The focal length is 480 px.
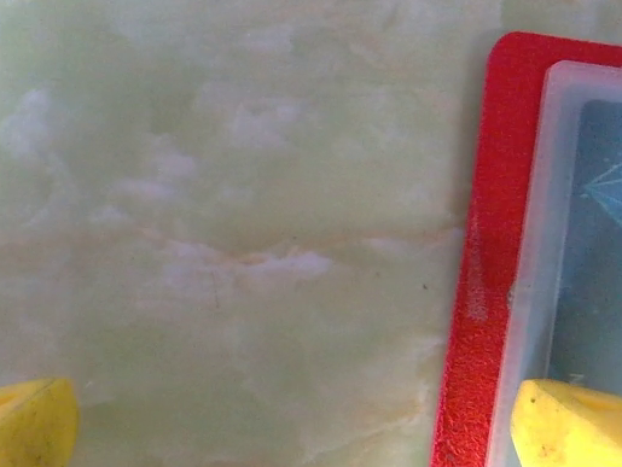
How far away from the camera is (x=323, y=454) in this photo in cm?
9.9

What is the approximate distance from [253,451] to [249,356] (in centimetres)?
2.0

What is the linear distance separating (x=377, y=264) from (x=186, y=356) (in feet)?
0.145

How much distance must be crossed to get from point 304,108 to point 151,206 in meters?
0.039

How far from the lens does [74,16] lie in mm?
99

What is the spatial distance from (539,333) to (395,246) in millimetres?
34

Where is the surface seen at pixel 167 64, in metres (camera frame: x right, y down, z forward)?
(-0.031, -0.036, 0.100)

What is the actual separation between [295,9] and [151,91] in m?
0.036

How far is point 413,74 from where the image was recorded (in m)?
0.103

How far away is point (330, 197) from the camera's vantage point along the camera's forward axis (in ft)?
0.330

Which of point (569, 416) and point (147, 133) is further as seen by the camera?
point (147, 133)

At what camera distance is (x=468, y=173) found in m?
0.102

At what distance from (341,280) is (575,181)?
2.03 inches

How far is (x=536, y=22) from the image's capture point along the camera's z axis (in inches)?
4.11

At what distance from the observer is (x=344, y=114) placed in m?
0.101

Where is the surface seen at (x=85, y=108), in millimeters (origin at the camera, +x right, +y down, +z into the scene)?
(-48, -27, 99)

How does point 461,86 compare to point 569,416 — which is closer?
point 569,416

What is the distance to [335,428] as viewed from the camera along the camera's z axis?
0.099 metres

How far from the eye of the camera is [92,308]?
9.7 cm

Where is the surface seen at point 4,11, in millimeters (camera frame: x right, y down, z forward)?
(-67, -48, 99)
